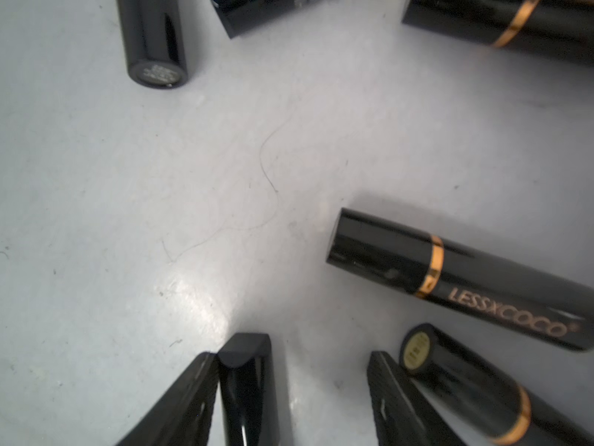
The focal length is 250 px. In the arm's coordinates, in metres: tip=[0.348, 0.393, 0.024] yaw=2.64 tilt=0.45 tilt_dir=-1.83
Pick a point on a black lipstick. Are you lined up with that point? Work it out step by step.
Black lipstick: pixel (249, 381)
Where the gripper would land: (294, 358)
Offset right in the image ≈ -0.013 m
Offset up in the image ≈ 0.002 m
Image right, in the arm's axes = (cos(yaw), sin(yaw)) = (cos(2.64), sin(2.64)) = (-0.877, 0.481)
Image up, in the arm's axes = (-sin(yaw), cos(yaw)) = (-0.481, -0.877)
Move = offset right × image right + offset up × image up = -0.013 × (-0.877, 0.481) + 0.002 × (-0.481, -0.877) = (0.010, -0.008) m
Goal = tip + move = (0.348, 0.393) + (0.010, -0.008) = (0.358, 0.385) m
Distance to move = √(0.010² + (-0.008)²) = 0.013 m
Lined up (within 0.02 m)? 0.013 < 0.02, so yes
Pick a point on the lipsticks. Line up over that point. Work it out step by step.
Lipsticks: pixel (466, 281)
Where the gripper would land: (294, 358)
Offset right in the image ≈ 0.052 m
Offset up in the image ≈ 0.036 m
Image right, in the arm's axes = (cos(yaw), sin(yaw)) = (cos(2.64), sin(2.64)) = (-0.877, 0.481)
Image up, in the arm's axes = (-sin(yaw), cos(yaw)) = (-0.481, -0.877)
Move = offset right × image right + offset up × image up = 0.052 × (-0.877, 0.481) + 0.036 × (-0.481, -0.877) = (-0.063, -0.007) m
Goal = tip + move = (0.348, 0.393) + (-0.063, -0.007) = (0.285, 0.386) m
Distance to move = √((-0.063)² + (-0.007)²) = 0.063 m
Lined up to begin with (within 0.02 m)? 0.063 ≥ 0.02, so no
